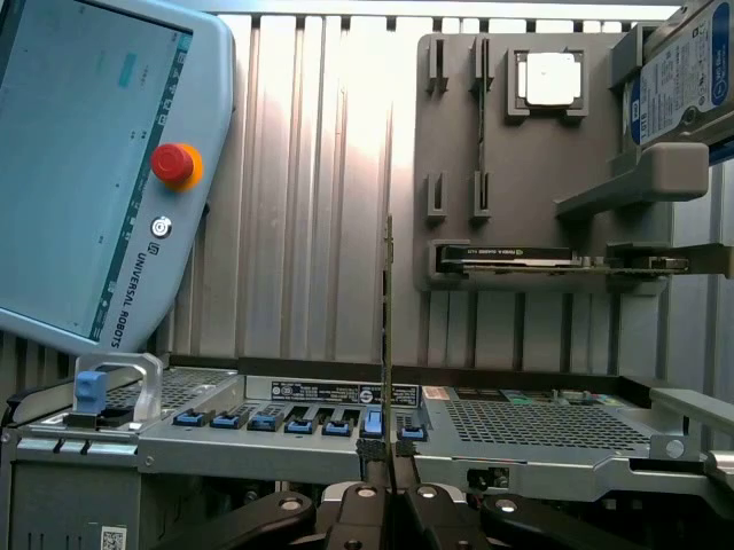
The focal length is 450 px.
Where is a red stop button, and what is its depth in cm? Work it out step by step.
Pixel: (172, 163)
Edge pixels: (151, 164), (193, 164)
Size in the image = 193 - 151 = 42 px
Actual size ≈ 3.0 cm
Distance from the camera = focal length · actual size / size in the image = 450 · 3.0 / 42 = 32.1 cm
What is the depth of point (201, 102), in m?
0.35
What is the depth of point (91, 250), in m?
0.37
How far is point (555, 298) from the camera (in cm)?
38.0
